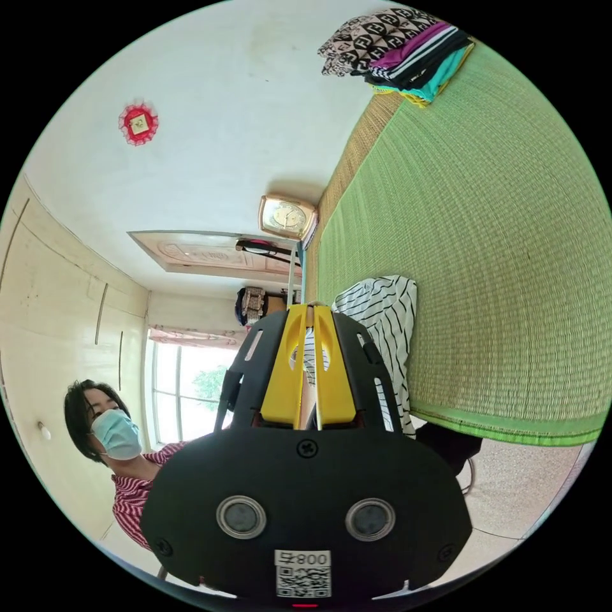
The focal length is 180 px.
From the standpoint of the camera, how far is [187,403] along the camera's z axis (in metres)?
2.570

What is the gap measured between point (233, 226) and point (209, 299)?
195.3cm

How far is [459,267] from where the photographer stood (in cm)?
19.6

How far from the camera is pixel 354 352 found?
0.083 m

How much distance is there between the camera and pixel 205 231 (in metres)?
1.209

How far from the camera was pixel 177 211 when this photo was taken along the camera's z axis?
0.946m

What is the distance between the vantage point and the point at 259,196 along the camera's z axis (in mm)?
903

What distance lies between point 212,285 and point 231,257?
0.858 m

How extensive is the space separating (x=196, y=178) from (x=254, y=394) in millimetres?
1155

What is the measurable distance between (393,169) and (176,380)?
3728mm

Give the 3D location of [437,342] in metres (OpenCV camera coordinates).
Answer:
(0.198, 0.046, 0.219)

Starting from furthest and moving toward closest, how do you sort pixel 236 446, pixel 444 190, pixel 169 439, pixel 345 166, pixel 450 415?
pixel 169 439 → pixel 345 166 → pixel 444 190 → pixel 450 415 → pixel 236 446

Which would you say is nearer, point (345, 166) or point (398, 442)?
point (398, 442)

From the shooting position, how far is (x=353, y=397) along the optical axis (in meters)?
0.065

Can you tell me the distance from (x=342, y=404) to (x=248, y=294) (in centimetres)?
230.6

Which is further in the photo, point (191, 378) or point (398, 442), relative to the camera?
point (191, 378)

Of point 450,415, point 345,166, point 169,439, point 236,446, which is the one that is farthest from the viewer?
point 169,439

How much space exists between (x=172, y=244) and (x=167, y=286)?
138.4 centimetres

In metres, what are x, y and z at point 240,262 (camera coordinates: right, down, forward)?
(-0.684, -0.529, 1.817)

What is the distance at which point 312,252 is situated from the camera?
1.027m

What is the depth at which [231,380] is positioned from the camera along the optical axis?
7.1cm

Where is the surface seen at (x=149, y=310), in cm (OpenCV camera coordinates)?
(-273.1, -1.0, 245.4)

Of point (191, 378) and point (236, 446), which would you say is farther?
point (191, 378)
